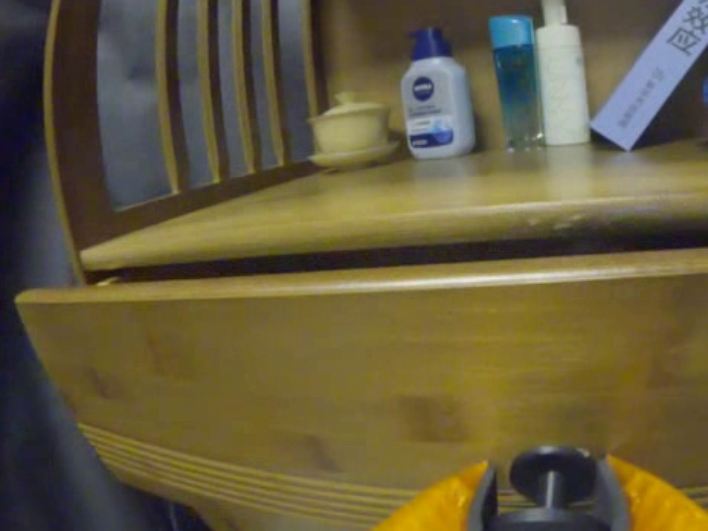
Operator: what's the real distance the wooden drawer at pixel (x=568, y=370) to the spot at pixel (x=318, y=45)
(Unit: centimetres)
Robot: Roughly 52.9 centimeters.
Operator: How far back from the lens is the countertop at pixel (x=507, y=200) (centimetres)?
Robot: Roughly 17.1 centimeters.
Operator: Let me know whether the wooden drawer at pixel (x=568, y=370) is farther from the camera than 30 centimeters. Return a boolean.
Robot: False
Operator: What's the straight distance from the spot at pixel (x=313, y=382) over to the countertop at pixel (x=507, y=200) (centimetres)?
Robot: Roughly 9.8 centimeters.
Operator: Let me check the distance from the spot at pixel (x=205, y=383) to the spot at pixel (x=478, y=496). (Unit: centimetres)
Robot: Roughly 11.4 centimeters.
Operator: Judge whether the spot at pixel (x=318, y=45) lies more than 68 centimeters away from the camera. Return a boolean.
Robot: False
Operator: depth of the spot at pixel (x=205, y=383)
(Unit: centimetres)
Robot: Roughly 18.4 centimeters.
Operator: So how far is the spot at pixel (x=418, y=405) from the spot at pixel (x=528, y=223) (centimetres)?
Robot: Roughly 7.7 centimeters.
